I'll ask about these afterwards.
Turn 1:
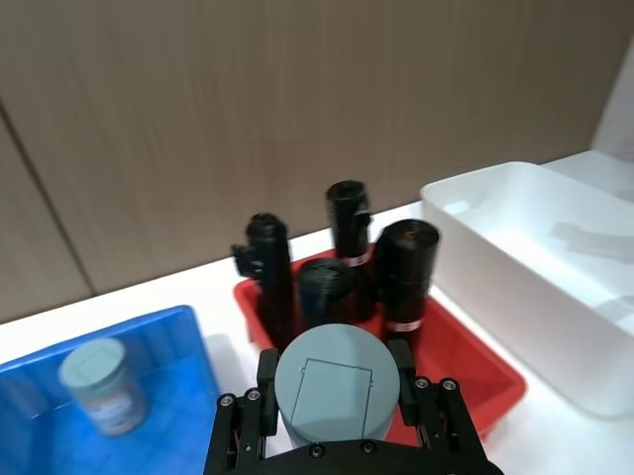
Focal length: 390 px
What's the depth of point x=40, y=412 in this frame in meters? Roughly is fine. The depth of point x=40, y=412 is 0.36 metres.
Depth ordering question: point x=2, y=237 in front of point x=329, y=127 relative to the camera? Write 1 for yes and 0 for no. 1
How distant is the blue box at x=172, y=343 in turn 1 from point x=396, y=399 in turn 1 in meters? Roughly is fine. Taking depth into account, point x=396, y=399 in turn 1 and the blue box at x=172, y=343 in turn 1 are 0.31 metres apart.
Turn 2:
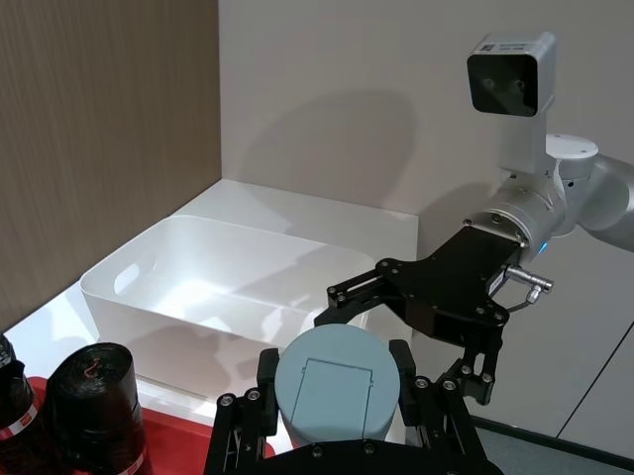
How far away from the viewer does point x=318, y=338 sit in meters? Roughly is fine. The camera sees point x=318, y=338 at a depth of 0.17 metres.
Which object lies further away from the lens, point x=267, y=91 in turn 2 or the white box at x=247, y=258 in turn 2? Between point x=267, y=91 in turn 2 and the white box at x=247, y=258 in turn 2, the one lying at greater depth is point x=267, y=91 in turn 2.
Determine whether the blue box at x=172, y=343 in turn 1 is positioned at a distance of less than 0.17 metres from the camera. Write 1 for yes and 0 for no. 0
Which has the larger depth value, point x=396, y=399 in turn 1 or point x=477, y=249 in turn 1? Comparing how far point x=396, y=399 in turn 1 and point x=477, y=249 in turn 1 are from the camera, the farther is point x=477, y=249 in turn 1.
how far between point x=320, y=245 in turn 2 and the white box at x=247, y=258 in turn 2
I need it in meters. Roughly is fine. Straight-line distance, point x=320, y=245 in turn 2 to the white box at x=247, y=258 in turn 2: 0.11 metres.
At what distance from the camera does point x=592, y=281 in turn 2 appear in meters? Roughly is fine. The depth at point x=592, y=281 in turn 2 is 0.88 metres.
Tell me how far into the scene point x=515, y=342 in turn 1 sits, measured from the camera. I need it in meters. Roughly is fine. The z-distance from the camera to point x=515, y=342 in turn 1 is 0.41 metres.
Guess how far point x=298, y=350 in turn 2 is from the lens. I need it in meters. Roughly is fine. From where the picture was taken, point x=298, y=350 in turn 2 is about 0.17 metres away.
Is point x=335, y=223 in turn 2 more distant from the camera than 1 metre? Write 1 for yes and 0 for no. 0
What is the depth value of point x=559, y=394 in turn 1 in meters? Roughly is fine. Seen from the camera, point x=559, y=394 in turn 1 lies at a depth of 0.37 metres.
